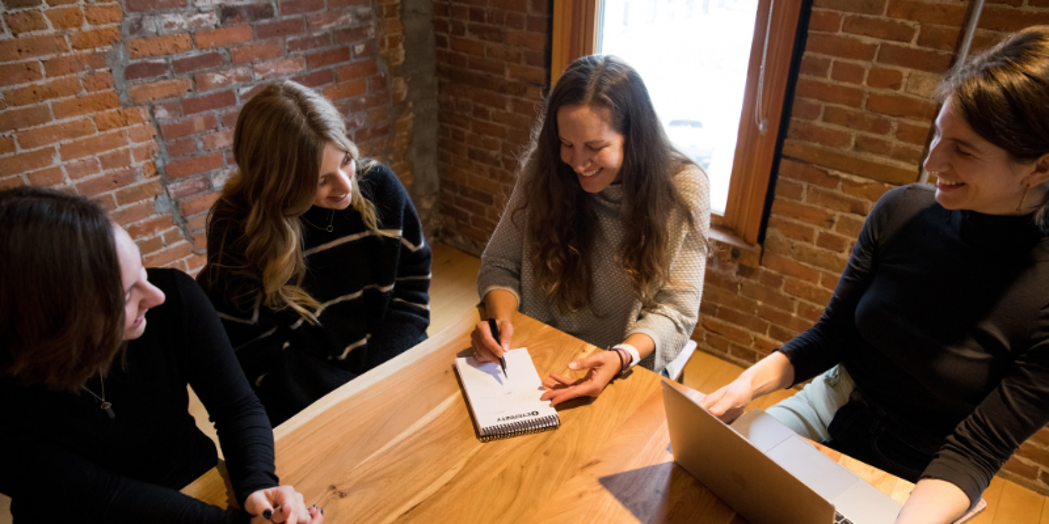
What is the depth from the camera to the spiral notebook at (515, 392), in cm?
133.2
